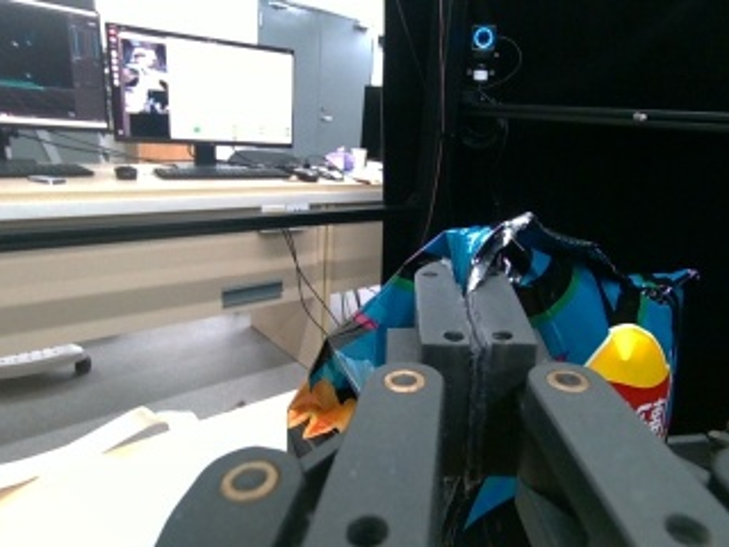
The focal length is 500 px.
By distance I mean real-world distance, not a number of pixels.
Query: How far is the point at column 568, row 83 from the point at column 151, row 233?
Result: Roughly 1.13 meters
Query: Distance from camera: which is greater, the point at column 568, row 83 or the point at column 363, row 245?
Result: The point at column 363, row 245
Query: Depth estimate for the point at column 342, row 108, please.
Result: Roughly 4.37 meters
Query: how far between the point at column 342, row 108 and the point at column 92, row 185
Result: Roughly 3.26 meters
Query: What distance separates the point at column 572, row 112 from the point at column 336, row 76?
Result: Roughly 3.35 meters
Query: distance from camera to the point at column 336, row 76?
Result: Roughly 4.26 meters
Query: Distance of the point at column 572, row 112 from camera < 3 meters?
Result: Yes
